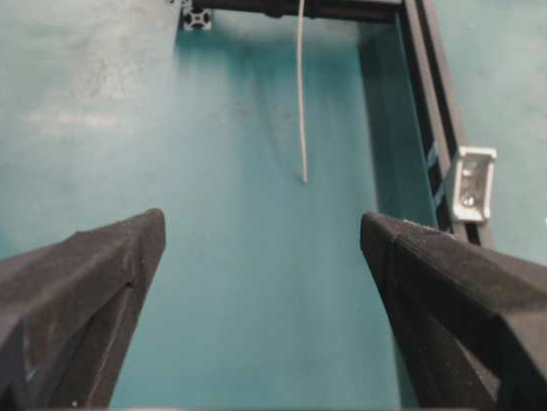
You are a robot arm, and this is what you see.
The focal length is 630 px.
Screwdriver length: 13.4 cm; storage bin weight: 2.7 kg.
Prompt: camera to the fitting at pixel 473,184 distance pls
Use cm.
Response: 33.6 cm

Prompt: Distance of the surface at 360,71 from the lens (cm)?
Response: 45.0 cm

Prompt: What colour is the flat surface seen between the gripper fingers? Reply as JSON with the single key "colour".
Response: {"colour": "teal"}

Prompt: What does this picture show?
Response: Two dark gripper fingers are held open over a teal surface, with a thin pale wire or cord hanging down from the top and a dark metal frame with a silvery bracket on the right.

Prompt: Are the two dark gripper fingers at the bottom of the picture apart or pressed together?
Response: The two gripper fingers are apart, with a wide gap between them.

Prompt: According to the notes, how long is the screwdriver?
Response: 13.4 cm

